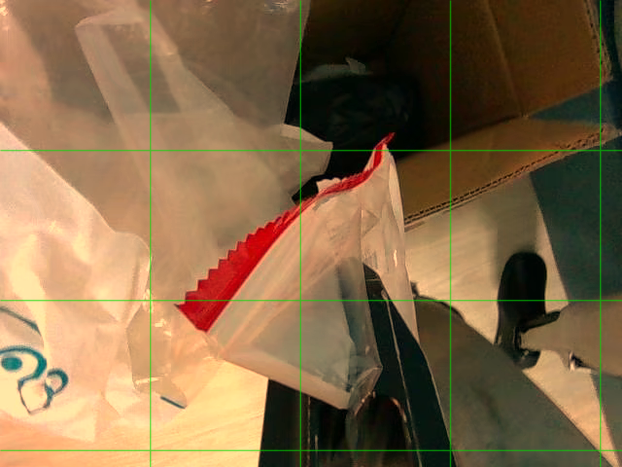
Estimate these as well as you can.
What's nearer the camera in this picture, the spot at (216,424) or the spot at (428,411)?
spot at (428,411)
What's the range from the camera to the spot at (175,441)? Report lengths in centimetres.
64.1
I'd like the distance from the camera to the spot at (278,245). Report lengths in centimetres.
6.9
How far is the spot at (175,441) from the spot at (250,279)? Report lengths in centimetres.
69.8
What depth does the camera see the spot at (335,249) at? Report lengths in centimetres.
8.0
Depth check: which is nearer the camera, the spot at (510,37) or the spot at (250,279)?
spot at (250,279)
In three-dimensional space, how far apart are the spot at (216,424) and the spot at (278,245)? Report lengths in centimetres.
66.7
